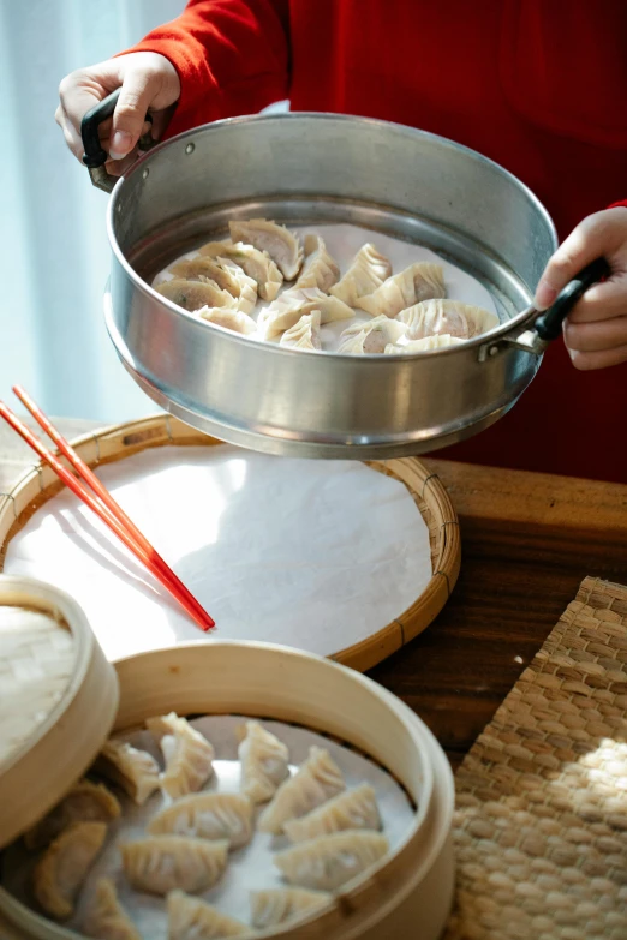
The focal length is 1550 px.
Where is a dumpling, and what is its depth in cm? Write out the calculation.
Position in the image: (332, 858)
Endpoints: (280, 870), (387, 844)
Apparent size = √((387 − 280)² + (870 − 844)²) = 110 px
Real size ≈ 6.0 cm
Depth = focal length × real size / apparent size = 1550 × 6.0 / 110 = 84.5 cm
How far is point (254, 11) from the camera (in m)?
1.24
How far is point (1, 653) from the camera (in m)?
0.88
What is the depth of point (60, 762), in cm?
83.5
